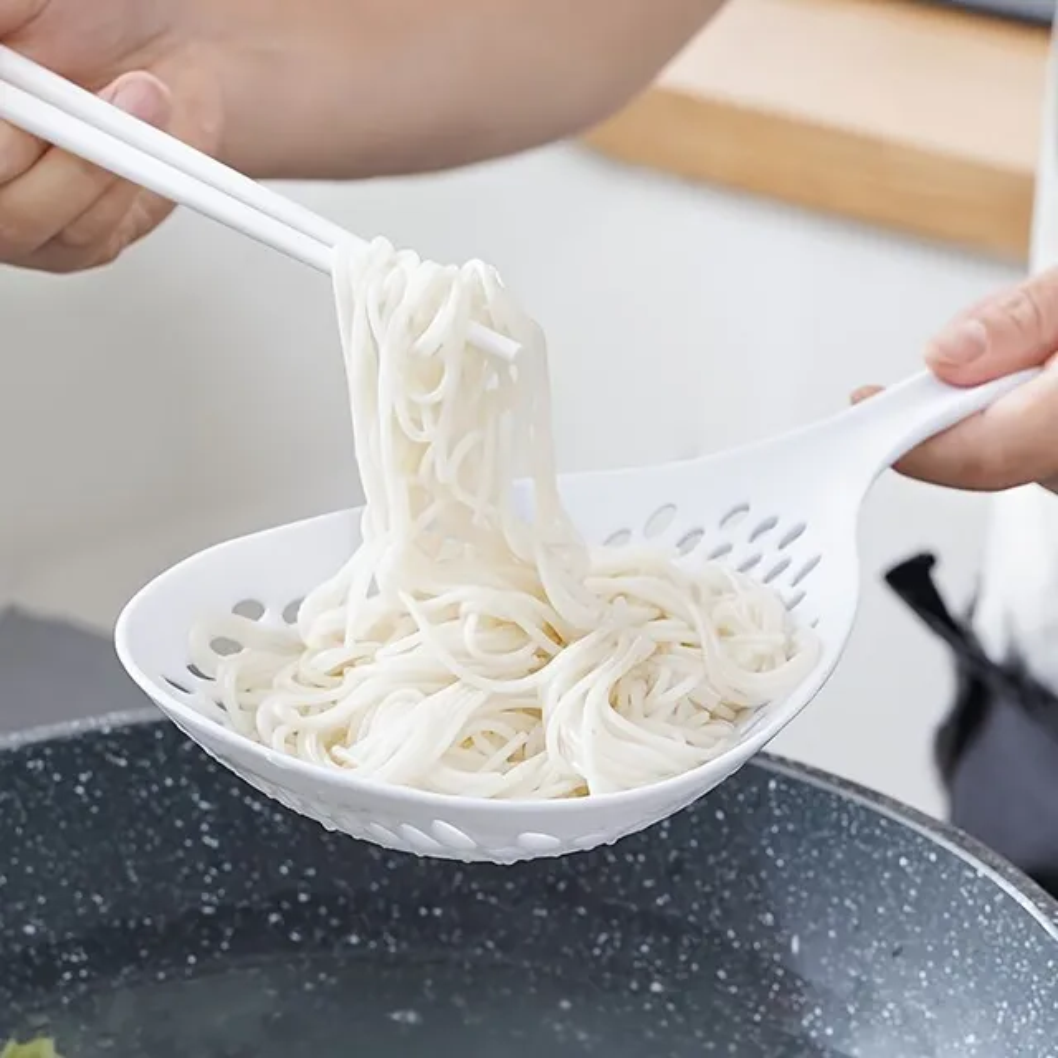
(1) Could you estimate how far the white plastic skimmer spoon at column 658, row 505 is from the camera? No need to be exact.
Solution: Approx. 0.78 metres
